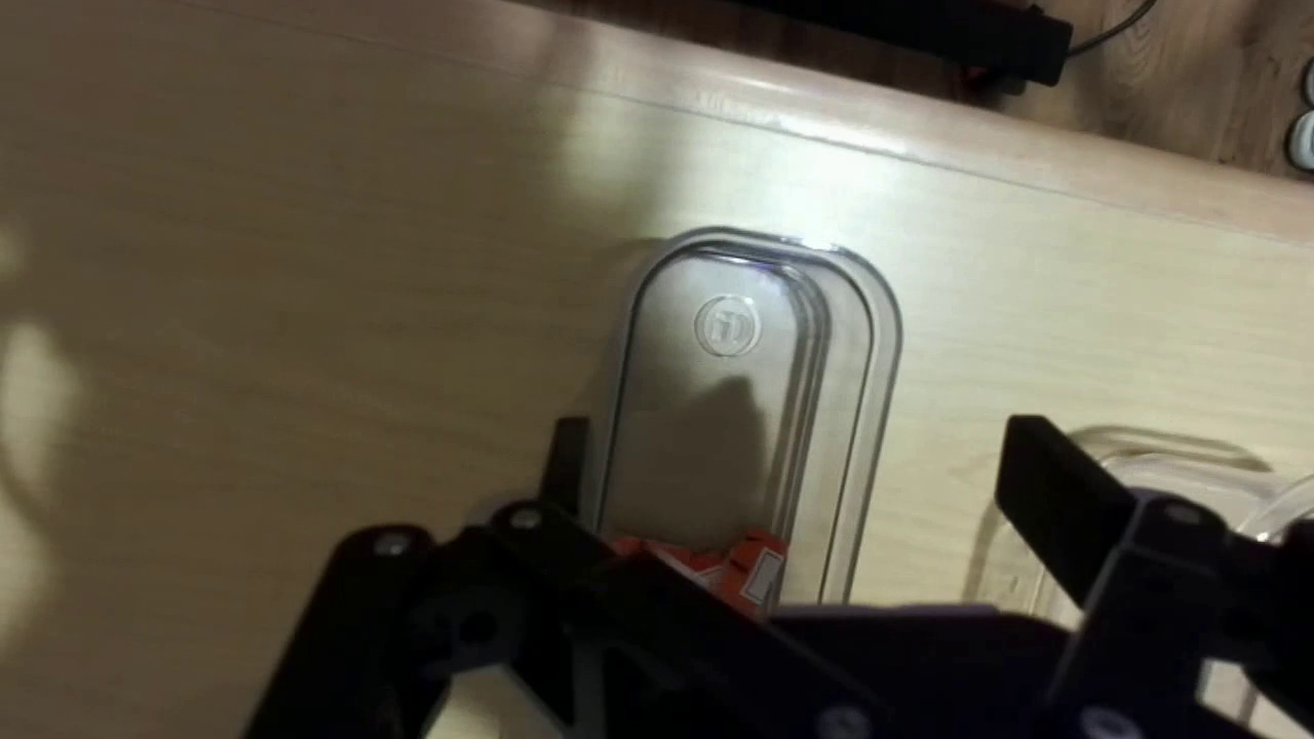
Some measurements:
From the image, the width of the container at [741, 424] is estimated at 10.0 cm.
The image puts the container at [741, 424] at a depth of 26.8 cm.
